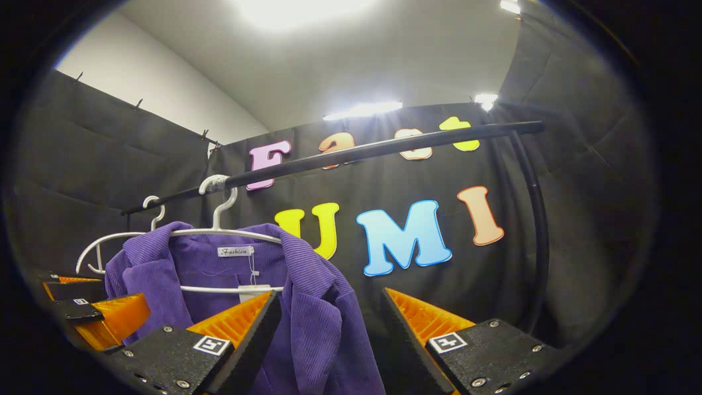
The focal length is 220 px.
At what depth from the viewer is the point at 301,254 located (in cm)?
28.3

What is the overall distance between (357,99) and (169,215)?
2.528 metres

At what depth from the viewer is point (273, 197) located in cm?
106.3

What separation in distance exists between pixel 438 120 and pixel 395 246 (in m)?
0.850

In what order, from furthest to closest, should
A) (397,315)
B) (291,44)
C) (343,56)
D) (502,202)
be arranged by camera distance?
(343,56) → (291,44) → (502,202) → (397,315)

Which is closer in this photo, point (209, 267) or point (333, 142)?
point (209, 267)

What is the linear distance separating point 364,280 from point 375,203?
377mm

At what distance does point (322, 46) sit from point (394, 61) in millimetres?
793

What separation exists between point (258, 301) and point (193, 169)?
1336 millimetres

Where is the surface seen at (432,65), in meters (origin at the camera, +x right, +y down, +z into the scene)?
(0.996, -1.696, 1.872)

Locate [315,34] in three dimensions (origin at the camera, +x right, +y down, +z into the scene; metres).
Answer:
(-0.270, -1.691, 1.375)

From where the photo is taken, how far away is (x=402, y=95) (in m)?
2.441

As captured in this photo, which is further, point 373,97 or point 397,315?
point 373,97

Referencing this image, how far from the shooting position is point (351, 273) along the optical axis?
0.804 metres

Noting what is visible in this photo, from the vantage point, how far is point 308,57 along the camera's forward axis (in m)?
1.667

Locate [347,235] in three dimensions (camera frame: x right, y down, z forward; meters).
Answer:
(-0.014, 0.184, 0.893)

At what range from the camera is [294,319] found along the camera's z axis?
245 mm

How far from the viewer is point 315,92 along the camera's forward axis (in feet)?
7.451

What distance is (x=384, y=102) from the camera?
8.511ft

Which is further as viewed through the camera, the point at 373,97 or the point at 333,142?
the point at 373,97

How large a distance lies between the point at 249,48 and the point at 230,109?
2.798 ft

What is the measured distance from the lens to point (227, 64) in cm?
147.2

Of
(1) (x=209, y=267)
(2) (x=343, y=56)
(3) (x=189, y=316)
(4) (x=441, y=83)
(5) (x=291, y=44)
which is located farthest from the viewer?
(4) (x=441, y=83)
